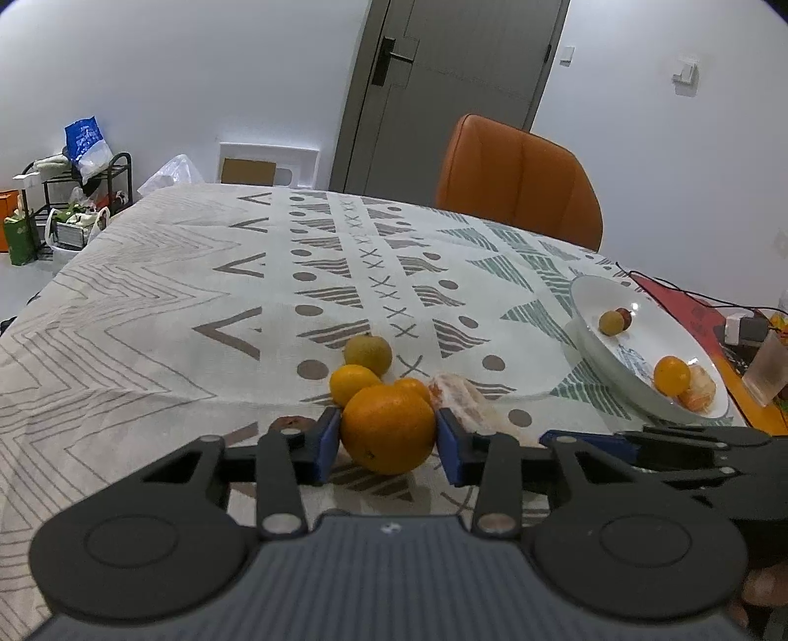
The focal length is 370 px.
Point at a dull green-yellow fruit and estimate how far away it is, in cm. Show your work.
Location: (370, 352)
Opposite edges: (346, 344), (391, 361)
Size in the image = √((391 − 346)² + (361 − 344)²) = 48 px
Physical size ≈ 2.8 cm
Distance from the camera = focal length × physical size ÷ size in the image = 370 × 2.8 ÷ 48 = 21.6 cm
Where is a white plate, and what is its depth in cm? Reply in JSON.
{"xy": [608, 359], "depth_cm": 24.5}
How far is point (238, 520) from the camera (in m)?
0.130
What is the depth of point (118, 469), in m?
0.125
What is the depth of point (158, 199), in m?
0.357
